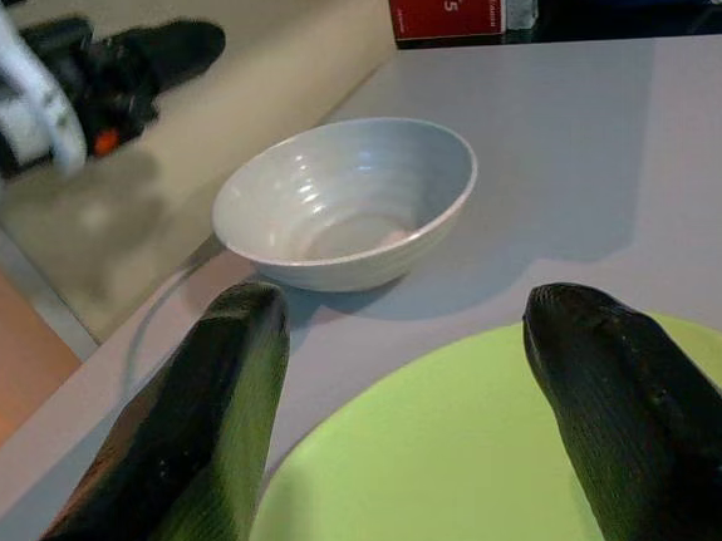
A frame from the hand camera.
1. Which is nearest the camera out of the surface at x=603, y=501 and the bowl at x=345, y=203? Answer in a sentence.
The surface at x=603, y=501 sits closer.
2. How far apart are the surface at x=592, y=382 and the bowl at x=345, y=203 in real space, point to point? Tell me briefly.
Straight line: 30.3 cm.
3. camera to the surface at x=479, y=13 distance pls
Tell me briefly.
Around 64.3 cm.
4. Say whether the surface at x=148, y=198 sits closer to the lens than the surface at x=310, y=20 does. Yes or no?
yes
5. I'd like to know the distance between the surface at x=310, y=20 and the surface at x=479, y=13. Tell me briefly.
About 23.9 cm.
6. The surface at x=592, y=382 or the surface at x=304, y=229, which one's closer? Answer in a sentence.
The surface at x=592, y=382 is in front.
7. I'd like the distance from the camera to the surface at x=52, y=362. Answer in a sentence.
I'd say 36.3 cm.
